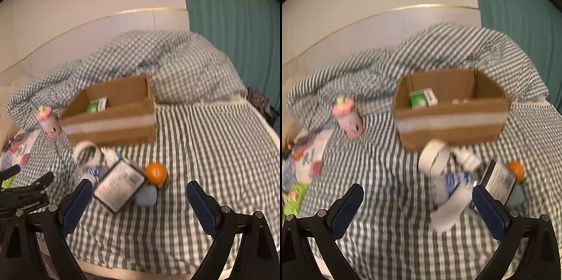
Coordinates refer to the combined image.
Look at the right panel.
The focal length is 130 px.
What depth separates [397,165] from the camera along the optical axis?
32.6 cm

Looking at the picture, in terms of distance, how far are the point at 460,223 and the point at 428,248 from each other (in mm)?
78

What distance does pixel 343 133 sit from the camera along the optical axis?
0.47m

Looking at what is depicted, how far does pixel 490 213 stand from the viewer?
7.0 centimetres

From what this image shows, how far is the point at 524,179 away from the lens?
0.804 feet

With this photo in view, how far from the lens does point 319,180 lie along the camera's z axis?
1.029 feet

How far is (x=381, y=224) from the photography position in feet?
0.73

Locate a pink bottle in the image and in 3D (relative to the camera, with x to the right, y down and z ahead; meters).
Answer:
(348, 118), at (-0.242, -0.073, 0.387)

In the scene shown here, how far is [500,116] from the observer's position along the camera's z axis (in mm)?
263

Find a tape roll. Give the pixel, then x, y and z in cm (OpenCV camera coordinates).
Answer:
[433, 157], at (2.1, 3.3, 24.9)

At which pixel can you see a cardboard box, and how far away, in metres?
(450, 127), 0.276 metres

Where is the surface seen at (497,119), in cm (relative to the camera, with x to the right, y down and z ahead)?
(17.6, -5.0, 27.0)

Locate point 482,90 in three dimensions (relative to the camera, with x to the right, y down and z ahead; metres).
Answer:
(0.198, -0.164, 0.377)

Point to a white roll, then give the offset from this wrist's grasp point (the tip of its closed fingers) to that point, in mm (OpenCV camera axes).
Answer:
[452, 213], offset (56, 80, 64)

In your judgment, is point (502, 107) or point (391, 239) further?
point (502, 107)

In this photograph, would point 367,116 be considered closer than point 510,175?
No

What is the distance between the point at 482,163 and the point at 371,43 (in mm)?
1304

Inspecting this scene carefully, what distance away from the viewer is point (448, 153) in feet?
0.99

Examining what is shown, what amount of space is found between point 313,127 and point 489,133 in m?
0.68

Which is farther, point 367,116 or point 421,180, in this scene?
point 367,116

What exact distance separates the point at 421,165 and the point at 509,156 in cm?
24.2

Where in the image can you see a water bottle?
(450, 183)

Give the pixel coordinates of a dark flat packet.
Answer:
(498, 180)
